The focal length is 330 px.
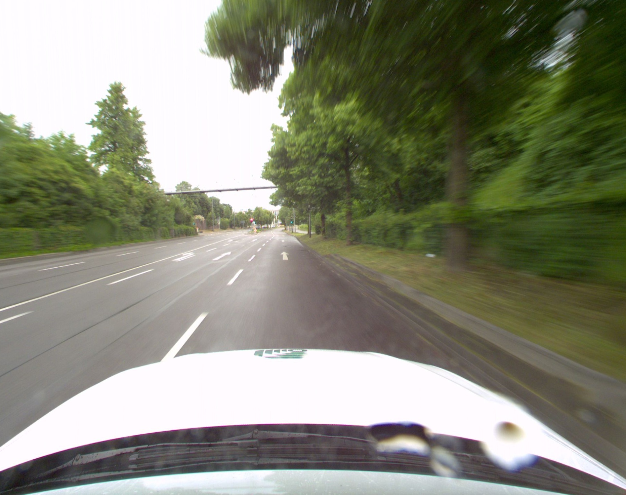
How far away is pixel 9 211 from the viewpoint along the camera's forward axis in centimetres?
1474

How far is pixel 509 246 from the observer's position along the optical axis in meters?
6.53

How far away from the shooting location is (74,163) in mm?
22674

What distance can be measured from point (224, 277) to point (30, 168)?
16.2 m

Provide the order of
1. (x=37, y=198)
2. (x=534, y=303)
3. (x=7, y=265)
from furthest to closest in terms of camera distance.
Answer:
(x=37, y=198) > (x=7, y=265) > (x=534, y=303)

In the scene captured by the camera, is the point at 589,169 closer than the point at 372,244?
Yes

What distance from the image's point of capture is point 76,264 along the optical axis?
13450mm

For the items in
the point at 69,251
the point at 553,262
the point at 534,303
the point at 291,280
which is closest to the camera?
the point at 534,303

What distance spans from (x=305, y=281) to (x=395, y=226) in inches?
171

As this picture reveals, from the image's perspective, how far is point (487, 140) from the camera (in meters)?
20.1

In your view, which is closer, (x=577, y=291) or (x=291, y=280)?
(x=577, y=291)

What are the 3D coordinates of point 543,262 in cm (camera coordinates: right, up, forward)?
(362, -21, 569)

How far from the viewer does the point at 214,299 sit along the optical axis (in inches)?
273

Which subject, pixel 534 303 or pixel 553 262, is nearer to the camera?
pixel 534 303

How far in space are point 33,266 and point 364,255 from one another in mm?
13676

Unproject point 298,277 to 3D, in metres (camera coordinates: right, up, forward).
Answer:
(-0.50, -0.87, 9.91)

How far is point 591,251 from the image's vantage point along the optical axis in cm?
536

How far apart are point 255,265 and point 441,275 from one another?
800 cm

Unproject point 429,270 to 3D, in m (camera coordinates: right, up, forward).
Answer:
(2.53, -0.48, 7.70)

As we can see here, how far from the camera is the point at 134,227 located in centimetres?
2839

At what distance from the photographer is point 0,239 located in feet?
43.9

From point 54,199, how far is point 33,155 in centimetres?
306

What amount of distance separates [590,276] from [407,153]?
16.4 metres
